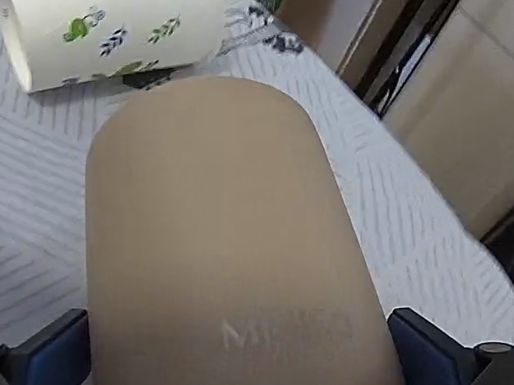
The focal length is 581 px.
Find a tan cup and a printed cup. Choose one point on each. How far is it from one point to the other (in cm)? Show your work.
Tan cup: pixel (231, 269), depth ≈ 11.3 cm
Printed cup: pixel (110, 4), depth ≈ 20.7 cm
Difference in the image plane ≈ 9.7 cm
Depth difference = 20.7 − 11.3 = 9.4 cm
Total distance = √(difference in the image plane² + depth difference²) = √(9.7² + 9.4²) = 13.5 cm
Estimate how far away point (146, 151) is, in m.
0.136
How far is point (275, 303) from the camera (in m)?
0.109
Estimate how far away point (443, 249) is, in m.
0.254
